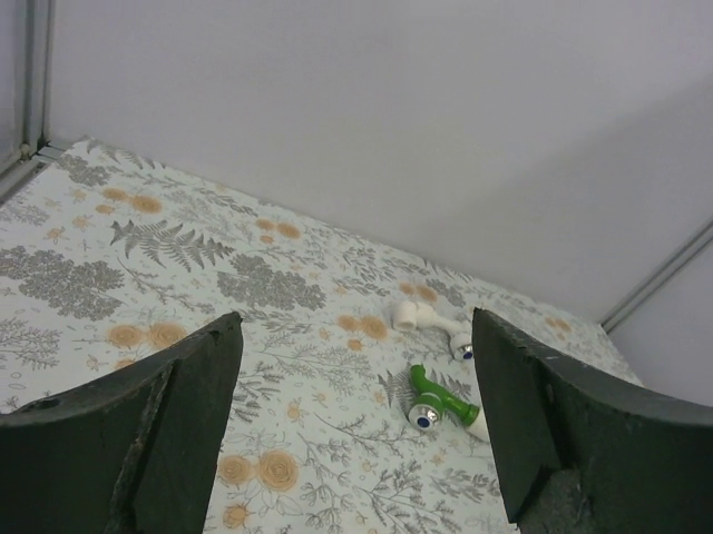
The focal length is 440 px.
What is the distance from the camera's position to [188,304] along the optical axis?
0.51 m

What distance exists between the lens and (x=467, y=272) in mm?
906

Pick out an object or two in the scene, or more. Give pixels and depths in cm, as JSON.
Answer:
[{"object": "green faucet", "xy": [429, 404], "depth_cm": 51.3}]

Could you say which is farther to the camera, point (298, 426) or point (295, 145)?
point (295, 145)

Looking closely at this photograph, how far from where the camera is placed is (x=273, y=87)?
0.65 meters

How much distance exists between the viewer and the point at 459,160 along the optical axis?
2.463ft

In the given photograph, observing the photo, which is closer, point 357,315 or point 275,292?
point 275,292

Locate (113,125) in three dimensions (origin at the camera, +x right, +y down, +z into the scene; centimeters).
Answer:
(-38.0, -21.8, 65.8)

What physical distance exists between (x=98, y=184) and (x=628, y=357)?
3.563ft

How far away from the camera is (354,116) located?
2.252 ft

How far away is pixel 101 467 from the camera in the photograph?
0.07 metres

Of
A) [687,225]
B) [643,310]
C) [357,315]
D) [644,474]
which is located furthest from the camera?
[643,310]

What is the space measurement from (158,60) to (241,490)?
56.9cm

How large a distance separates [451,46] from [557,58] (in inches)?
6.64

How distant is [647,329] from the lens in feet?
3.15

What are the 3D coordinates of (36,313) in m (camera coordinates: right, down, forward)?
(-0.314, 0.043, 0.414)

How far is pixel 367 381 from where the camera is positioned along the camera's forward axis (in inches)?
21.38

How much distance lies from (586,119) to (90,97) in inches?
30.61
